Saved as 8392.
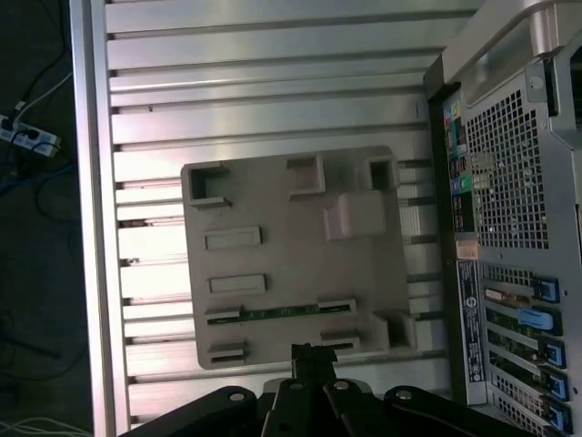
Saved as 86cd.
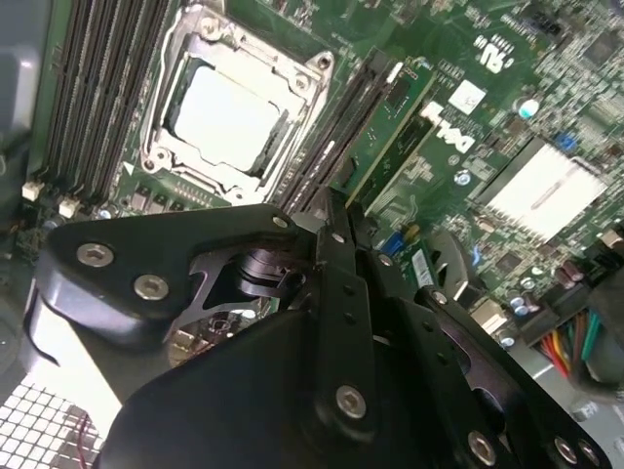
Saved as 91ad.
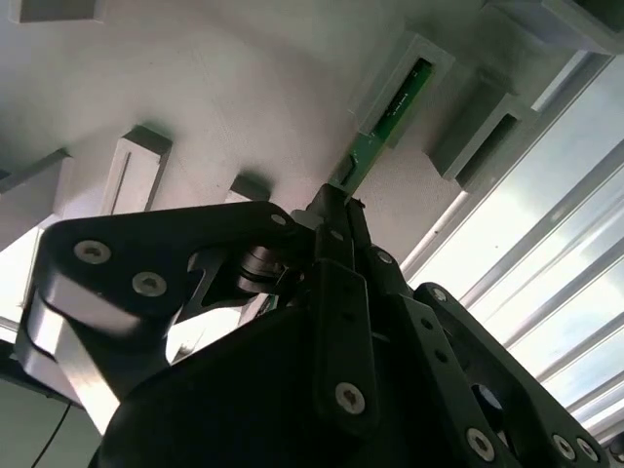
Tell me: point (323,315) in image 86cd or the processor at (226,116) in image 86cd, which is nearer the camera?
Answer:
Point (323,315) in image 86cd is closest.
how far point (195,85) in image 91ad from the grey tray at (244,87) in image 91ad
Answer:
It comes to 1.9 centimeters.
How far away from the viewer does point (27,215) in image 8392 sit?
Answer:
Approximately 115.8 centimeters.
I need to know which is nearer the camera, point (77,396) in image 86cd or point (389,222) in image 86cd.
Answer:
Point (77,396) in image 86cd, by the look of it.
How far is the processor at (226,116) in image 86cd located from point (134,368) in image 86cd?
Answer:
Approximately 14.4 centimeters.
